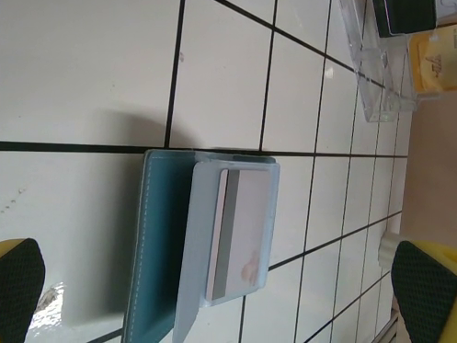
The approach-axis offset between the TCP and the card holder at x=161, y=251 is 2.5 inches.
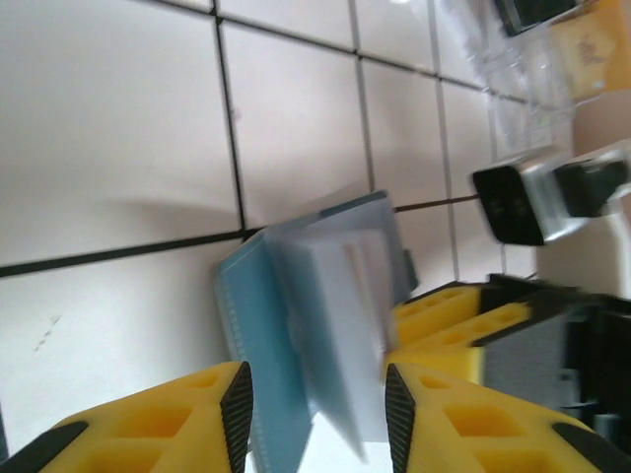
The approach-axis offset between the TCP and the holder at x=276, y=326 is 2.6 inches.
